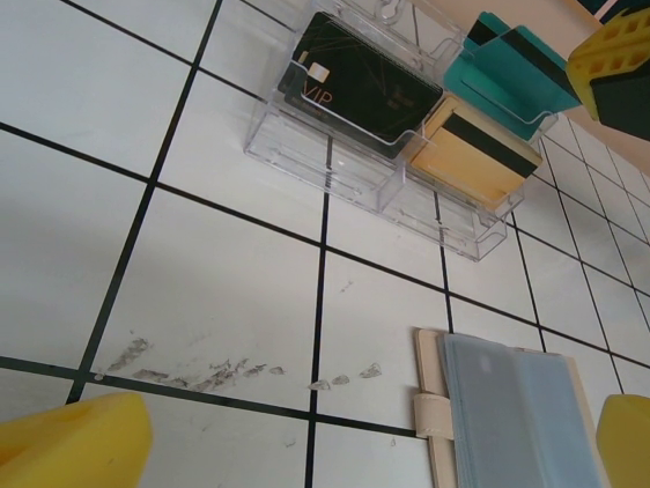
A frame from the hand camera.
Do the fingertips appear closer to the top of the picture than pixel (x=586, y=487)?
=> yes
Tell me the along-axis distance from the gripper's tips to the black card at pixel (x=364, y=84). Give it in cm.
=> ~22.3 cm
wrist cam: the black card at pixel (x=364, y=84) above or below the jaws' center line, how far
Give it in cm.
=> 3.8 cm up
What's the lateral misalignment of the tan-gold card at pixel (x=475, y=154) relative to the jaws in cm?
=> 7.3 cm right
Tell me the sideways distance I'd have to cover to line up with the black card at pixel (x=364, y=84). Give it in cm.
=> 0.5 cm left
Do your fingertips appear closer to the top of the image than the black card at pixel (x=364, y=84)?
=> no
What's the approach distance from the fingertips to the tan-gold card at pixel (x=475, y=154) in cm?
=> ~24.9 cm
